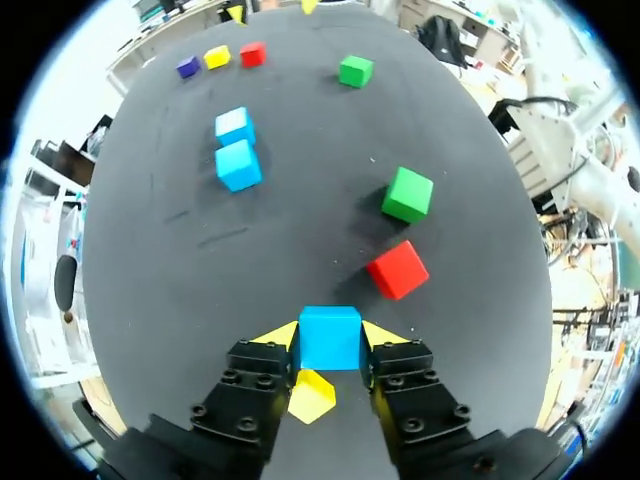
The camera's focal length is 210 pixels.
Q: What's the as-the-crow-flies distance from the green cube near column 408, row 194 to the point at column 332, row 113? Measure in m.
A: 0.124
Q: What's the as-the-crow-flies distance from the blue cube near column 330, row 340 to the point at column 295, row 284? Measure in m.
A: 0.072
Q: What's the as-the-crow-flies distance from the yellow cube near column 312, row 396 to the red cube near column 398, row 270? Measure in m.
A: 0.104
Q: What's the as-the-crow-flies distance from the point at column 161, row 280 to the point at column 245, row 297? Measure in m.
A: 0.097
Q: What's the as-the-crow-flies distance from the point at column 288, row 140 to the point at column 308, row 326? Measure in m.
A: 0.167
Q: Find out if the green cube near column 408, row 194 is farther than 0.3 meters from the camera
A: no
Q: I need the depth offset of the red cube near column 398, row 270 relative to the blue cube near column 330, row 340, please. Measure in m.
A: 0.040
